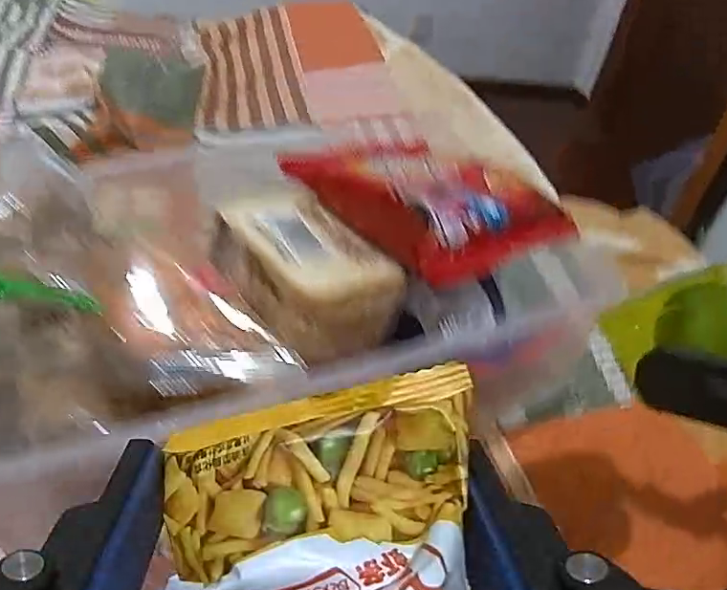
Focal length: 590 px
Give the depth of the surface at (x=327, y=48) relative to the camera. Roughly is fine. approximately 669 mm
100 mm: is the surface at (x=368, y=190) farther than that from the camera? yes
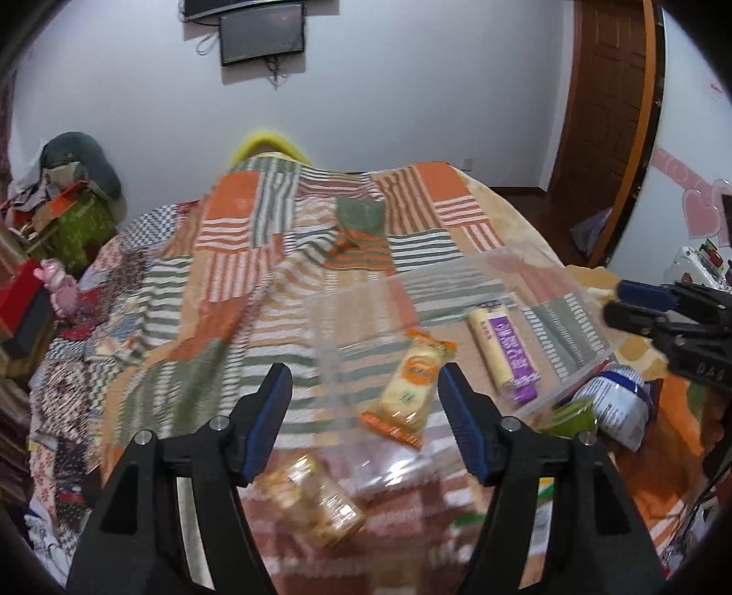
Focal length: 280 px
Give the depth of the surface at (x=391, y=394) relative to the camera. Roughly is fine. approximately 214 mm
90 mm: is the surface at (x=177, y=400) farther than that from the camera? yes
